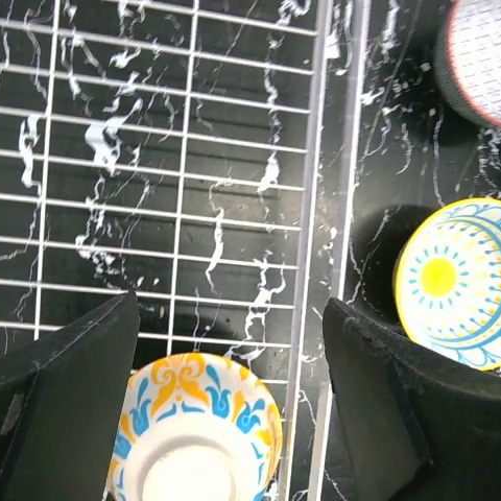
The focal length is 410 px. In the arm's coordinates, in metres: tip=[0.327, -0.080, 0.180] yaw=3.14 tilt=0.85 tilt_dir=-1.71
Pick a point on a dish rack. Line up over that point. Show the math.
Dish rack: pixel (96, 157)
Going straight down, the gripper lands at: (200, 270)
Error right in the image: about -0.076 m
Error up in the image: about 0.084 m
Image right, in the arm's axes = (cos(yaw), sin(yaw)) = (cos(3.14), sin(3.14)) = (-1.000, 0.002)
Image up, in the arm's axes = (-sin(yaw), cos(yaw)) = (-0.002, -1.000)
Move = error right * image right + error up * image up = -0.076 * (-1.000, 0.002) + 0.084 * (-0.002, -1.000) = (0.076, -0.084) m
New position = tip + move = (0.327, -0.080) + (0.076, -0.084) = (0.403, -0.164) m
Distance to move = sqrt(0.076^2 + (-0.084)^2) = 0.113 m
Lined up before the move (within 0.02 m)? 0.113 >= 0.02, so no
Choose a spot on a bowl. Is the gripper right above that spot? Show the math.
Bowl: pixel (476, 277)
Going straight down, the gripper lands at: (200, 270)
Error right in the image: about 0.220 m
Error up in the image: about -0.007 m
Image right, in the arm's axes = (cos(yaw), sin(yaw)) = (cos(3.14), sin(3.14)) = (-1.000, 0.002)
Image up, in the arm's axes = (-sin(yaw), cos(yaw)) = (-0.002, -1.000)
Move = error right * image right + error up * image up = 0.220 * (-1.000, 0.002) + (-0.007) * (-0.002, -1.000) = (-0.220, 0.007) m
New position = tip + move = (0.327, -0.080) + (-0.220, 0.007) = (0.107, -0.073) m
Distance to move = sqrt((-0.220)^2 + 0.007^2) = 0.220 m
Lined up (within 0.02 m)? 0.220 >= 0.02, so no
